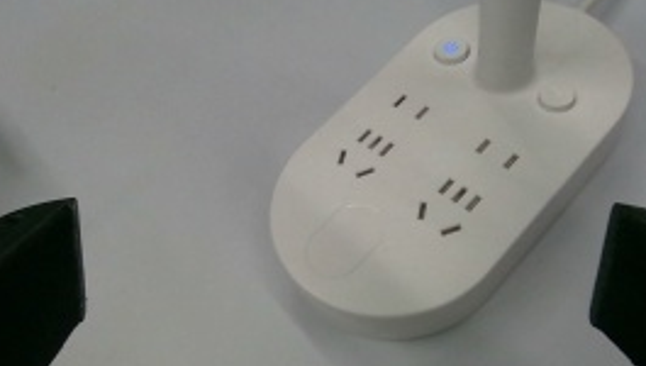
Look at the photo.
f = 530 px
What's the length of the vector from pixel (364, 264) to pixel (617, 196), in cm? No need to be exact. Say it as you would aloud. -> Eleven centimetres
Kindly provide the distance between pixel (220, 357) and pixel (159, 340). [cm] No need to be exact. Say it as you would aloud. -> Three centimetres
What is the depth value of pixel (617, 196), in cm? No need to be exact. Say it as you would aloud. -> Twenty-three centimetres
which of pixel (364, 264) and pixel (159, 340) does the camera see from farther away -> Pixel (159, 340)
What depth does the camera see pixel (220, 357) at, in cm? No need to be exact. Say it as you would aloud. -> Twenty-three centimetres
